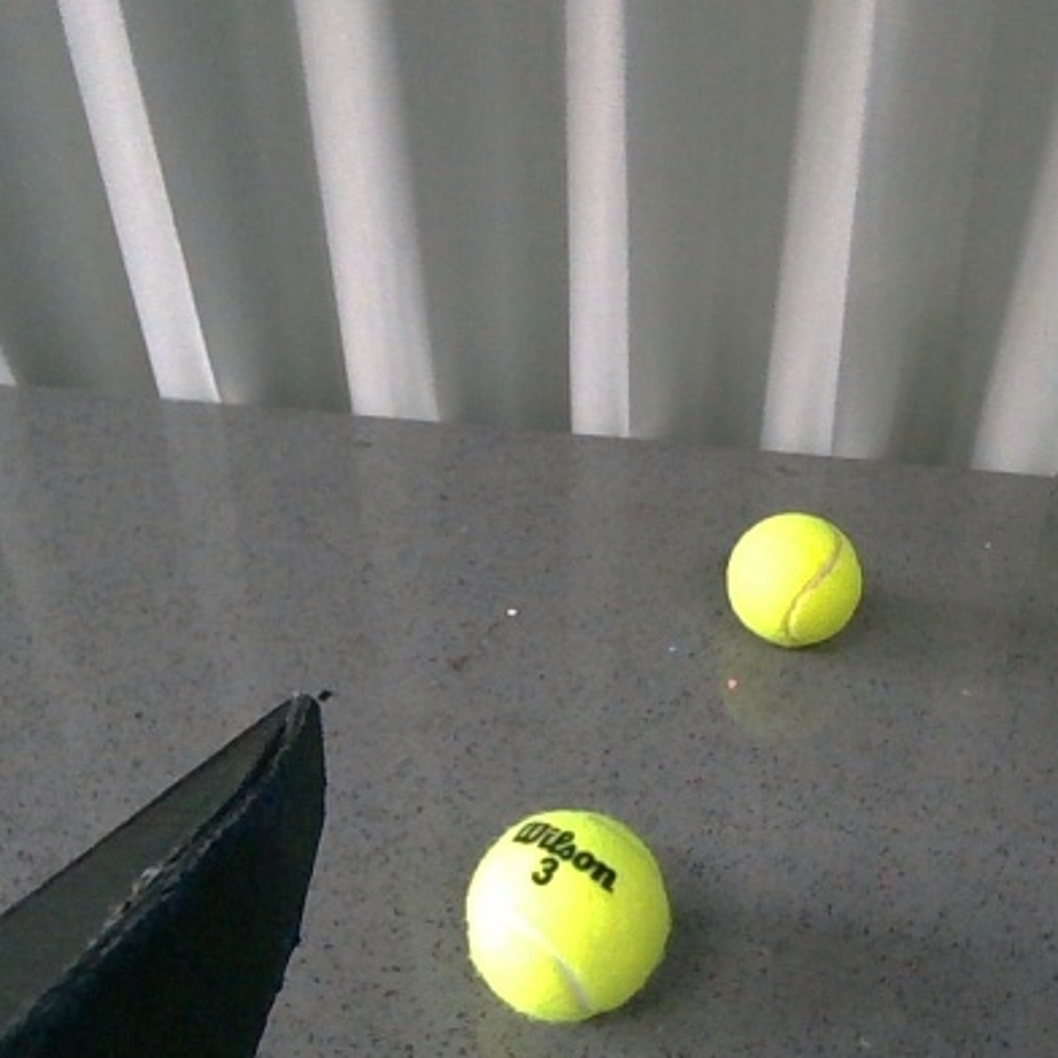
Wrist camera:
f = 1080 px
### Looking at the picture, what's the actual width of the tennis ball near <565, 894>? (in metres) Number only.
0.065

